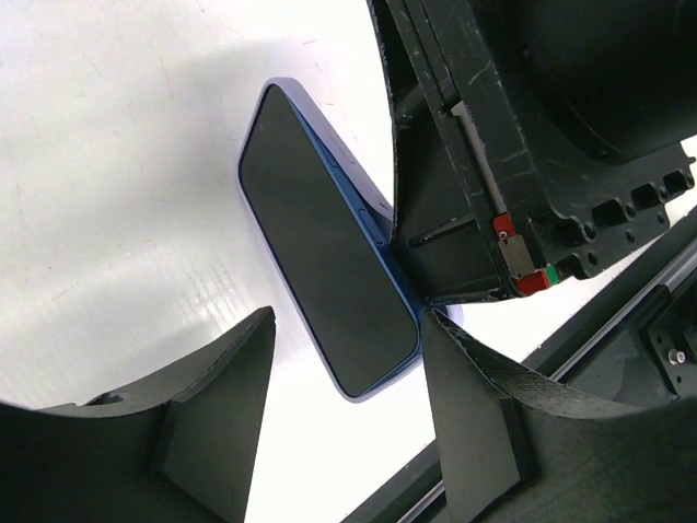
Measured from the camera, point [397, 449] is 26.6 centimeters away.
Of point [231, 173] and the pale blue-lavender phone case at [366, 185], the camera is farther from point [231, 173].
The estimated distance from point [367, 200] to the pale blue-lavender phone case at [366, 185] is 1.0 centimeters.
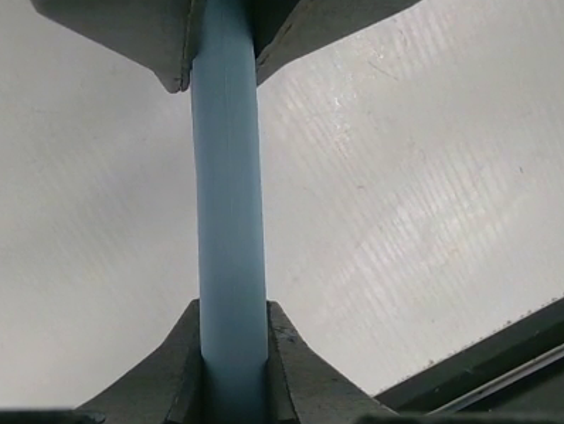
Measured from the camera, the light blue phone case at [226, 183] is 10.8 centimeters away.
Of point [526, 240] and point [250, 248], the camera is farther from point [526, 240].
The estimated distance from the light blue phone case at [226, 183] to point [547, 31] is 22.0 centimeters.
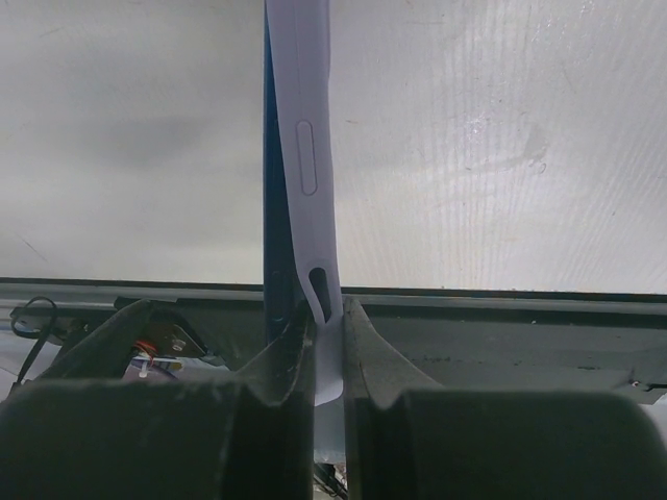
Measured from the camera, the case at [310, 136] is 10.0 centimeters away.
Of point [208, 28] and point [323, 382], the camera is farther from point [208, 28].
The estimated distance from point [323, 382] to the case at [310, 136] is 7.2 centimeters.
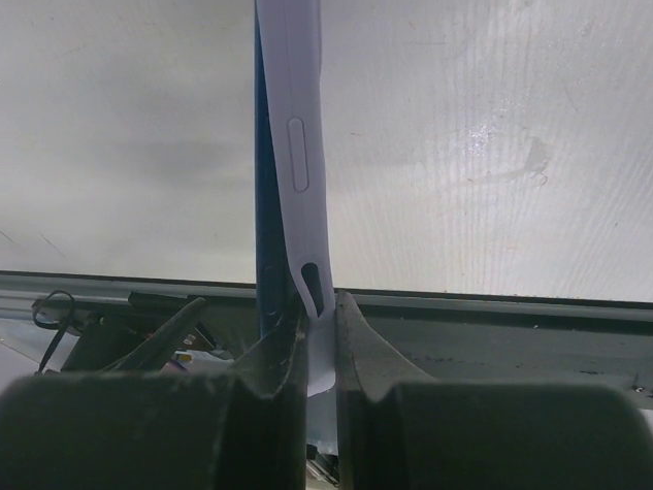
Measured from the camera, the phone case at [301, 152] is 10.1 centimeters away.
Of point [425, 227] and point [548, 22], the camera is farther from point [425, 227].
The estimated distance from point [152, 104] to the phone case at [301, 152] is 12.9 centimeters.
